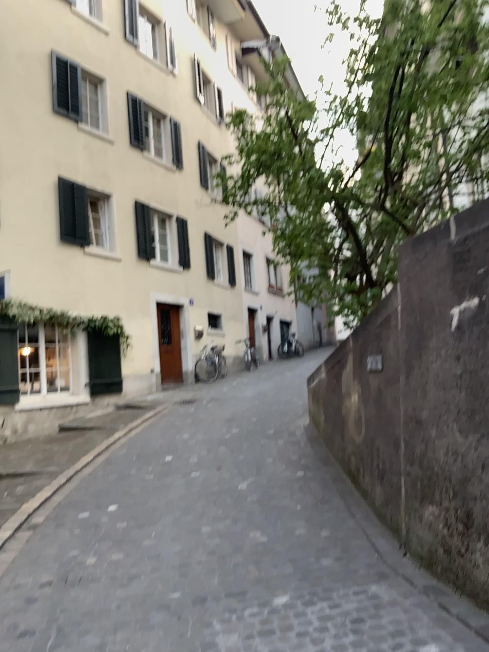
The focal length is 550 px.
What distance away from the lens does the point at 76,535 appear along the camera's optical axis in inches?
183

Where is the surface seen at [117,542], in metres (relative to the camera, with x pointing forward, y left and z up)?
(4.36, 1.02, -1.74)

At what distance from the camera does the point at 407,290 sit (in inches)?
147

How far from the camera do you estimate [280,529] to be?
4301 mm

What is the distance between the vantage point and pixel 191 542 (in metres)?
4.21

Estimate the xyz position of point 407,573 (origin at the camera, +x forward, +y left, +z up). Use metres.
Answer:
(3.38, -1.00, -1.54)

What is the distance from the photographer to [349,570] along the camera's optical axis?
11.5 feet

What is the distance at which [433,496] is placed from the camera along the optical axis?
131 inches

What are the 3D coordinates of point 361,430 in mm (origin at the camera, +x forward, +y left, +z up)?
(4785, -1016, -930)

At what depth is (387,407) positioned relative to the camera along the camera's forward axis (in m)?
4.07

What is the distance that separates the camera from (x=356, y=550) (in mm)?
3793

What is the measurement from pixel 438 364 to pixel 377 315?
121 centimetres

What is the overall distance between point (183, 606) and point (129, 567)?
779 mm

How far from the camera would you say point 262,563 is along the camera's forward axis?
147 inches

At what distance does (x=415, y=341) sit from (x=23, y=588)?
10.3 feet
